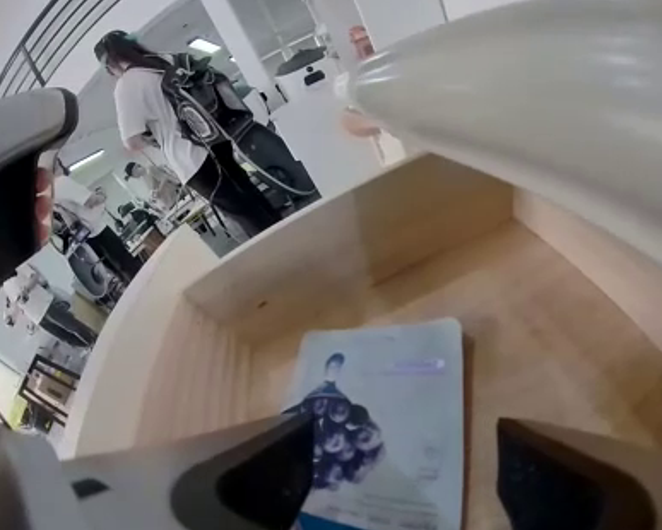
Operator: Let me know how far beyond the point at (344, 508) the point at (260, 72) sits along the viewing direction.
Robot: ~240.3 centimetres.
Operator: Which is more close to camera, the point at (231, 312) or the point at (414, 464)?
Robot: The point at (414, 464).
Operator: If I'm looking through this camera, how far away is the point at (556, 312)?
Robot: ~10.8 centimetres.
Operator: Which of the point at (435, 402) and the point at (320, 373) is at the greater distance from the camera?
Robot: The point at (320, 373).
